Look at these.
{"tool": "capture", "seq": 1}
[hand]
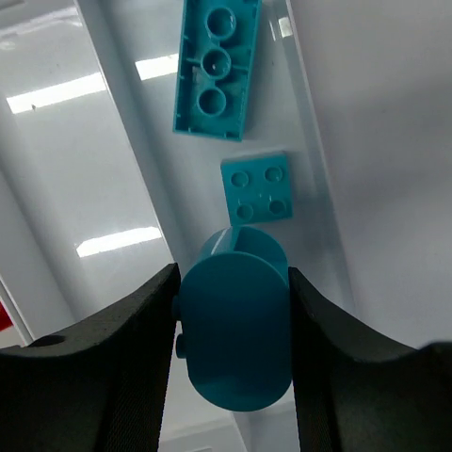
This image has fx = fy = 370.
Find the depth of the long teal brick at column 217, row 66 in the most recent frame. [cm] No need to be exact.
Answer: approximately 16 centimetres
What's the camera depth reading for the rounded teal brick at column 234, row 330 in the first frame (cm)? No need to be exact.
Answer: approximately 12 centimetres
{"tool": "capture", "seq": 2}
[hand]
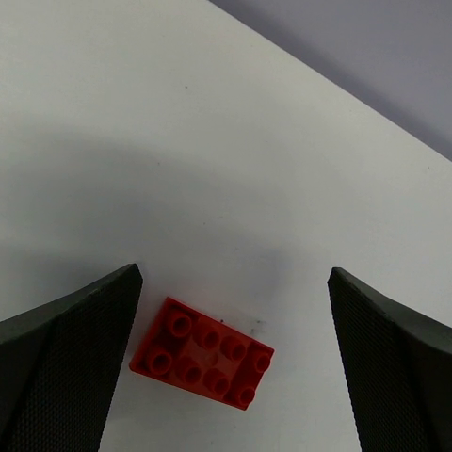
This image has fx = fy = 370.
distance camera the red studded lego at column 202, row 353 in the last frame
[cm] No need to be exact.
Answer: approximately 16 centimetres
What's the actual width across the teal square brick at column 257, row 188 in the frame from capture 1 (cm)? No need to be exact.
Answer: approximately 3 centimetres
